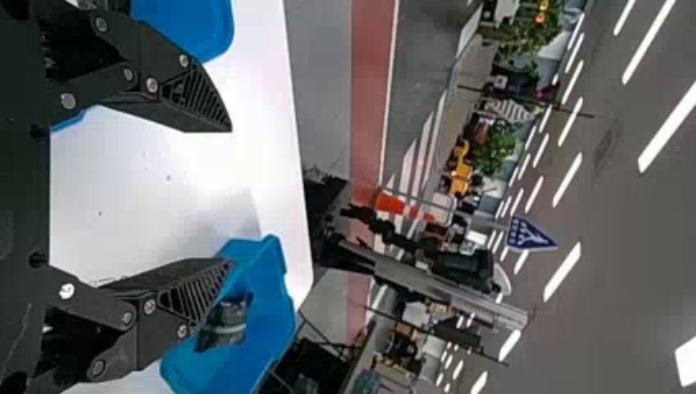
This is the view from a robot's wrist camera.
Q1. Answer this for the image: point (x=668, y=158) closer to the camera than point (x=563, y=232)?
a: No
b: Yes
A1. b: Yes

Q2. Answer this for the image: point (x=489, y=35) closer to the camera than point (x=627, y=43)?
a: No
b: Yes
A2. a: No

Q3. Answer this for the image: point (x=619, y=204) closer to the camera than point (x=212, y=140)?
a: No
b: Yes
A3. a: No

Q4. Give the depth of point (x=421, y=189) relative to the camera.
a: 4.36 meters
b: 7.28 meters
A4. b: 7.28 meters

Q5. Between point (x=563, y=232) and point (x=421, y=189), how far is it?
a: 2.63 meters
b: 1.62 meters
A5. a: 2.63 meters

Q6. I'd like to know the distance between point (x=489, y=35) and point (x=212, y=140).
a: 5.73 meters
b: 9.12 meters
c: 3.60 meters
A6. b: 9.12 meters

